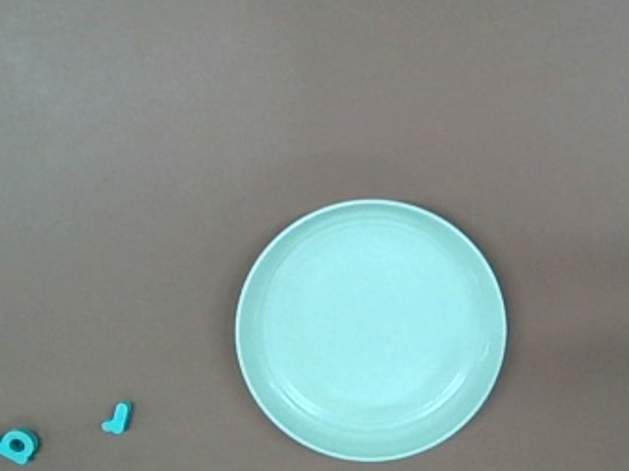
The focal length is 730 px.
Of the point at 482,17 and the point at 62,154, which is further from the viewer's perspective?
the point at 62,154

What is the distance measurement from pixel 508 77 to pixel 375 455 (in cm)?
29.9

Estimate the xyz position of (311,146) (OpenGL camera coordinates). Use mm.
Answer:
(-1, 65, -538)

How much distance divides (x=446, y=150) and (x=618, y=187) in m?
0.133

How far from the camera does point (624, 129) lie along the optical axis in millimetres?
514

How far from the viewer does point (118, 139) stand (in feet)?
1.808

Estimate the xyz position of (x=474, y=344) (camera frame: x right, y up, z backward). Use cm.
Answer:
(12.2, -8.3, -53.8)

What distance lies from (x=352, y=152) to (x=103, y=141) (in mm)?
180

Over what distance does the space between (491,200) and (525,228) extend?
0.110 ft

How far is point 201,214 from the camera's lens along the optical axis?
55.3 cm

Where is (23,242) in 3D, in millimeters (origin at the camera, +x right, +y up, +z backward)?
(-212, -5, -569)

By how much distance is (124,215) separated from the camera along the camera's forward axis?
0.559 metres

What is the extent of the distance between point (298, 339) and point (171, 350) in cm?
9.8

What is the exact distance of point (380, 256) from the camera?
0.541m

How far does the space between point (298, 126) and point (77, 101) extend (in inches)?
6.25

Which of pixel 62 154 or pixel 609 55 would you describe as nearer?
pixel 609 55

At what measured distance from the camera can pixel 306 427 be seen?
55.2 cm

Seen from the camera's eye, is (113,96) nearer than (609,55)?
No

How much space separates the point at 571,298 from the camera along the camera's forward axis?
53.5 cm

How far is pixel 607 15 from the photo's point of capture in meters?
0.504

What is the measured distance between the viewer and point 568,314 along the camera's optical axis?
537 mm
